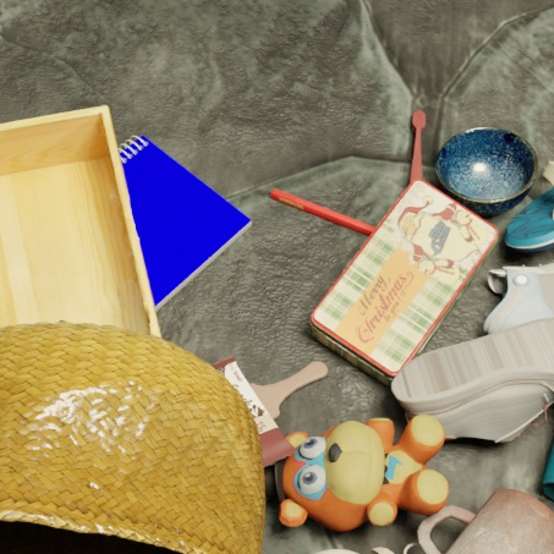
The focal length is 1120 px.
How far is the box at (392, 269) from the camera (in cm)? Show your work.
Edges: (463, 205), (347, 360)
Real size ≈ 20.2 cm
Size in pixels = sqrt((463 - 347)^2 + (360 - 205)^2) = 194 px
Depth = focal length * real size / size in pixels = 1120 * 20.2 / 194 = 116.6 cm
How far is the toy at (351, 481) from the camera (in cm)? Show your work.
Edges: (276, 489), (443, 475)
Real size ≈ 15.7 cm
Size in pixels = sqrt((443 - 276)^2 + (489 - 475)^2) = 168 px
Depth = focal length * real size / size in pixels = 1120 * 15.7 / 168 = 104.7 cm
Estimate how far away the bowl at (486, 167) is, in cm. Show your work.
Edges: (435, 169), (537, 169)
Real size ≈ 11.5 cm
Size in pixels = 537 - 435 = 102 px
Depth = focal length * real size / size in pixels = 1120 * 11.5 / 102 = 126.3 cm
